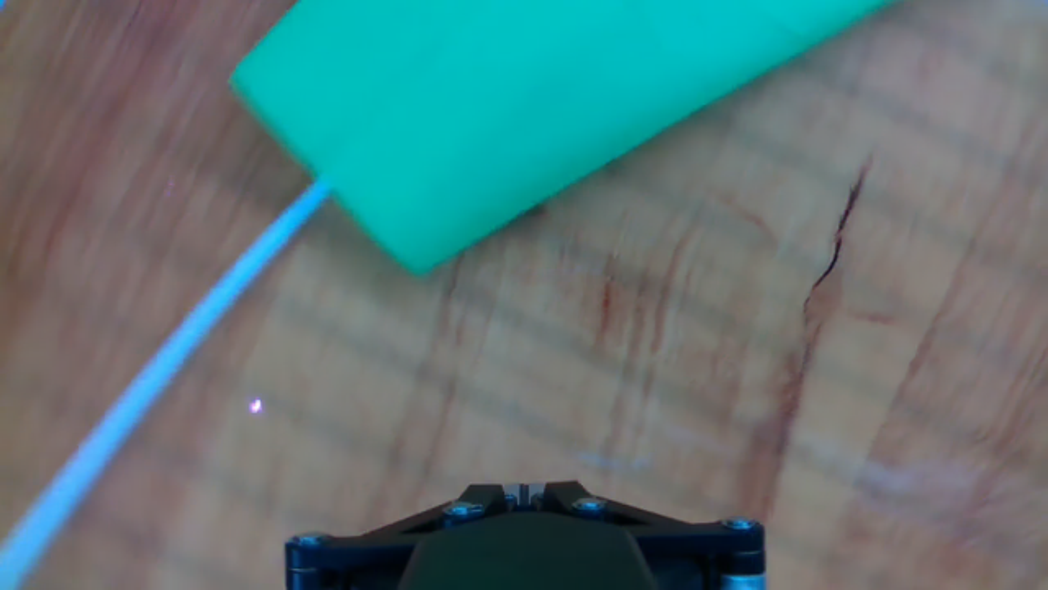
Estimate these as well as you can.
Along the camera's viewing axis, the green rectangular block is 0.311 m out.
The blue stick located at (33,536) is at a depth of 0.334 m.
